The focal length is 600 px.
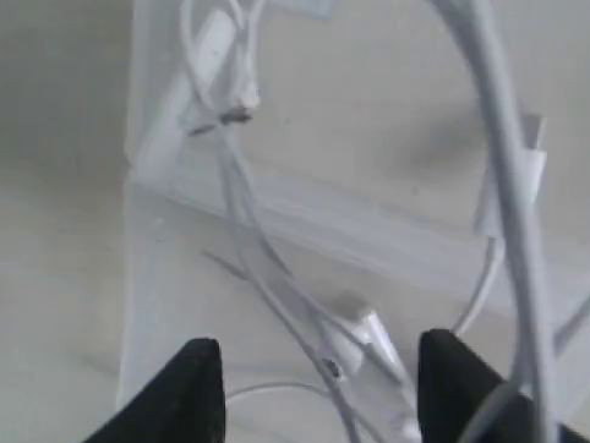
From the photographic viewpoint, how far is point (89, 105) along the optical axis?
152 mm

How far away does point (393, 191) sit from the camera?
140 millimetres

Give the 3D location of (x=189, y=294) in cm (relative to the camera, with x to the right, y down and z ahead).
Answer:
(-3.1, 2.1, 17.6)

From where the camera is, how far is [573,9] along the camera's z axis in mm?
110

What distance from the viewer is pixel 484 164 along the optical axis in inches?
5.14

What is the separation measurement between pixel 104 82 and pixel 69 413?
0.134m

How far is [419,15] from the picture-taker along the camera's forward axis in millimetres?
118

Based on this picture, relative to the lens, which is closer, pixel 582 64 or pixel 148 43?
pixel 582 64

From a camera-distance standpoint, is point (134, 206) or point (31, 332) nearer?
point (134, 206)

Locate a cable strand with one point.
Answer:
(520,310)

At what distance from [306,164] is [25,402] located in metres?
0.156

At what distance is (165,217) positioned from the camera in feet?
0.537

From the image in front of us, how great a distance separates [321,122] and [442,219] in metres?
0.036

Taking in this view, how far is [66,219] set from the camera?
0.175 meters

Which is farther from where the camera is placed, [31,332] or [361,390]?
[31,332]

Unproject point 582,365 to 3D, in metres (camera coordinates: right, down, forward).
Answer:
(0.072, 0.036, 0.151)

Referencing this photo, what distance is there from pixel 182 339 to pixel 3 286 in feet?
0.205

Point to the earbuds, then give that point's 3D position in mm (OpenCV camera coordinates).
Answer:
(361,327), at (18, 29, 164)

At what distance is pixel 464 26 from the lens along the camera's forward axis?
0.380 ft
